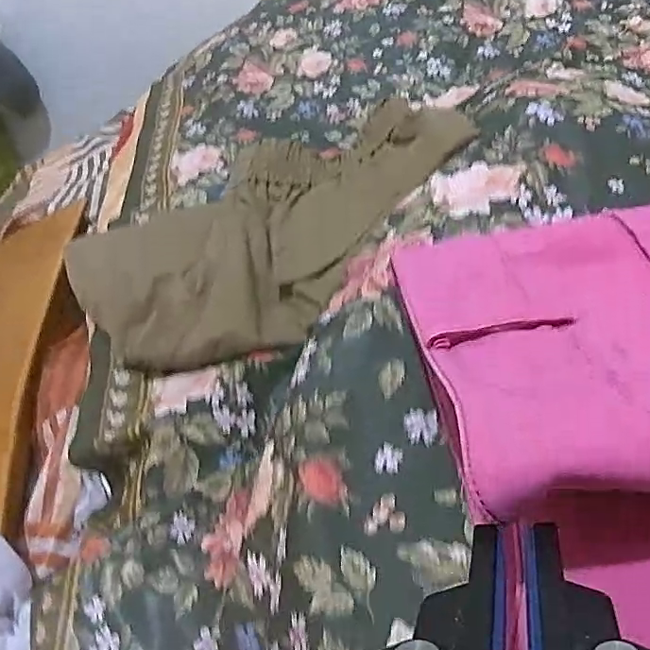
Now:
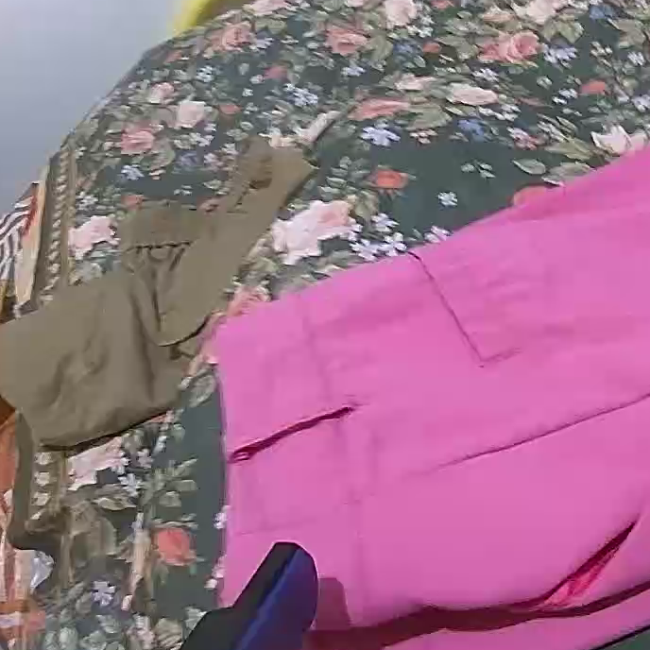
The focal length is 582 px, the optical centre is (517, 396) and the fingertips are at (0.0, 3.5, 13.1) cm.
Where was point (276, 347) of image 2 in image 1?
[466, 268]
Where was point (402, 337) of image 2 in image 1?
[606, 277]
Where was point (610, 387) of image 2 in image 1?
out of view
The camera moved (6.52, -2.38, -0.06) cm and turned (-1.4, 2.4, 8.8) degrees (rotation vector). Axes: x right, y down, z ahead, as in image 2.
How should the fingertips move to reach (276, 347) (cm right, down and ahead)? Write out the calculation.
Same point in image 1: (466, 268)
Lens distortion: too large to triangulate
Estimated depth ~ 22.6 cm
Right of the camera ~ -10.0 cm
Down from the camera ~ -2.0 cm
From the fingertips = (right, down, depth) - fingertips = (-10.0, -2.0, 22.6) - (0.0, 3.5, 13.1) = (-10.0, -5.5, 9.5) cm
Would closing now pinch that exact spot? no
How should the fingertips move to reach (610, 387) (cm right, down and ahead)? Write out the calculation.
Same point in image 1: out of view, so can't triangulate
Estimated depth ~ 17.3 cm
Right of the camera = (x - centre x) * depth / focal length = (610 - 517) * 17.3 / 582 = 2.8 cm
Down from the camera = (y - centre y) * depth / focal length = (387 - 396) * 17.3 / 582 = -0.3 cm
From the fingertips = (right, down, depth) - fingertips = (2.8, -0.3, 17.3) - (0.0, 3.5, 13.1) = (2.8, -3.8, 4.2) cm
Would closing now pinch that exact spot? no
